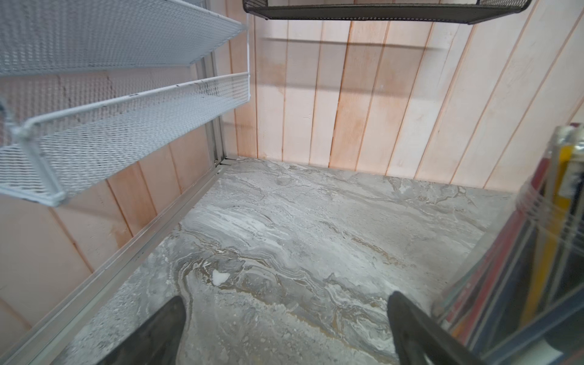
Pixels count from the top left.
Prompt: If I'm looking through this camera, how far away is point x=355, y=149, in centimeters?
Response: About 48.5 centimeters.

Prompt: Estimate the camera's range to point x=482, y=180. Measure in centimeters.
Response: About 45.9 centimeters.

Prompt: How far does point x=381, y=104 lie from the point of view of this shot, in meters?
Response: About 0.432 meters.

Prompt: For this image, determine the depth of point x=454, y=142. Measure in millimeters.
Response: About 437 millimeters.

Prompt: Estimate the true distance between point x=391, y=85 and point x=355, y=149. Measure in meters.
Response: About 0.140 meters.

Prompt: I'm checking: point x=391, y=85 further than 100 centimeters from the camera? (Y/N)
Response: N.

